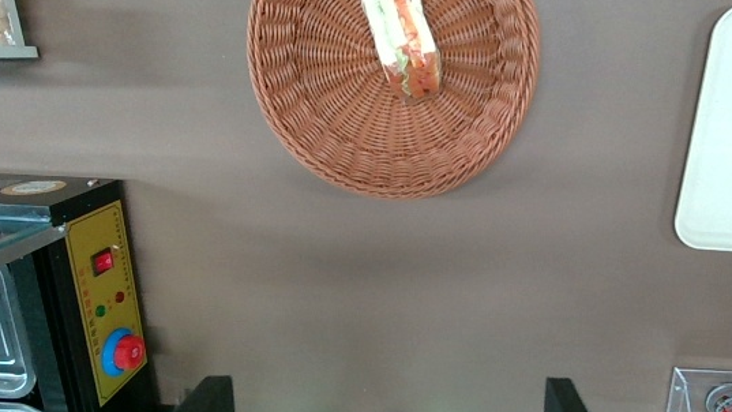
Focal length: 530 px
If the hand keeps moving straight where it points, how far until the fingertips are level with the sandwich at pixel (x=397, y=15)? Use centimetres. 33.5
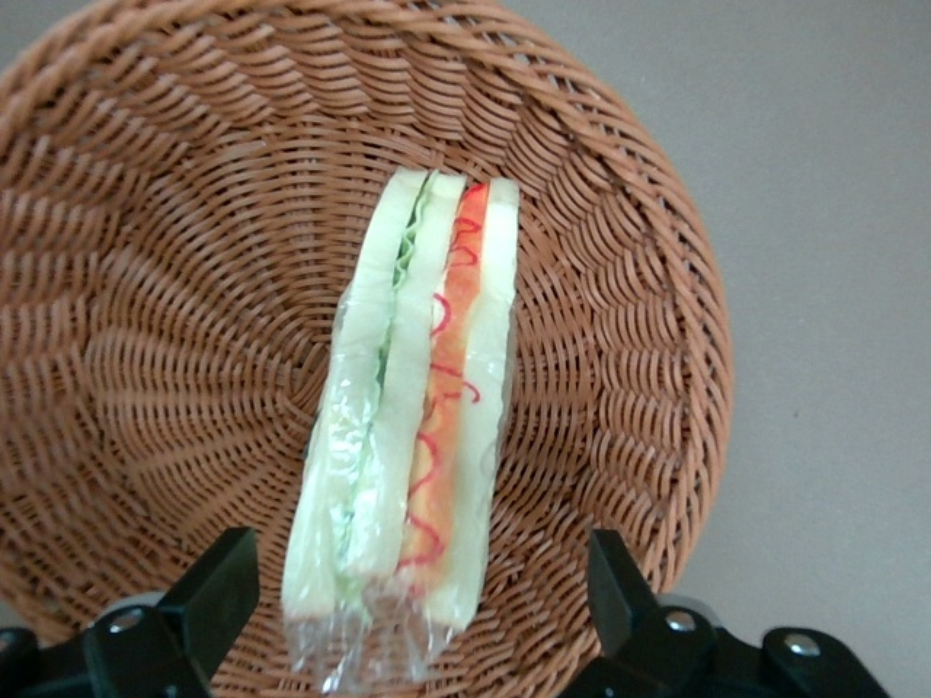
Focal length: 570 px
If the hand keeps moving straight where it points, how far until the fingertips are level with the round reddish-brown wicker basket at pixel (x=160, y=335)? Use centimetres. 8.1
